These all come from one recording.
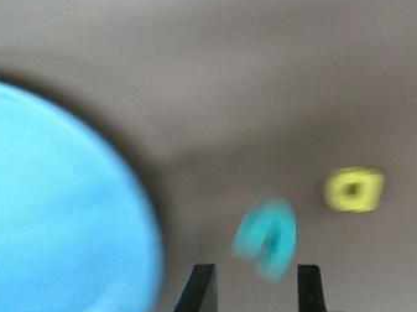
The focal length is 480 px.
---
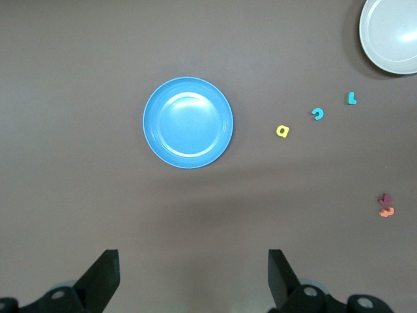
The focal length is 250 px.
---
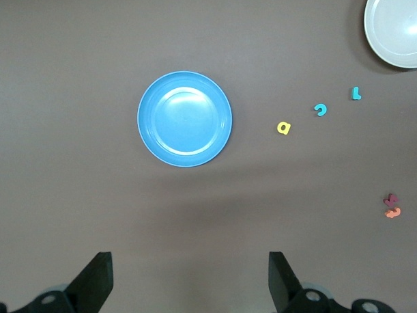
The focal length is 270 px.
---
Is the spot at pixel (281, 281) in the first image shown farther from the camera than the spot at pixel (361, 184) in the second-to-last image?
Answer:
no
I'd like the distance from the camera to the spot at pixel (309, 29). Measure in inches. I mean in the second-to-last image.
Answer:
approx. 20.7 in
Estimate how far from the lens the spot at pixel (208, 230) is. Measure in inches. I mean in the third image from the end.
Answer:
approx. 11.7 in
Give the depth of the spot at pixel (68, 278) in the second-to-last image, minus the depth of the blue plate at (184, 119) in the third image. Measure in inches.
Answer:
3.6 in
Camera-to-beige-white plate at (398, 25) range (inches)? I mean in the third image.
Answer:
approx. 20.4 in
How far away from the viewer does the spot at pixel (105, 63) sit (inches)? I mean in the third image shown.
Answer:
approx. 21.9 in
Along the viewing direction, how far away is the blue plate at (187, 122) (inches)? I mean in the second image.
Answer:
approx. 22.2 in
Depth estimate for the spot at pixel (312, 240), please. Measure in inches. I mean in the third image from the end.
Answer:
approx. 11.7 in
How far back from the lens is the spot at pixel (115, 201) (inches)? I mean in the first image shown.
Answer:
approx. 11.0 in
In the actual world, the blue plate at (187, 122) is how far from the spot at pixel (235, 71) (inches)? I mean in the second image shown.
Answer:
approx. 6.0 in
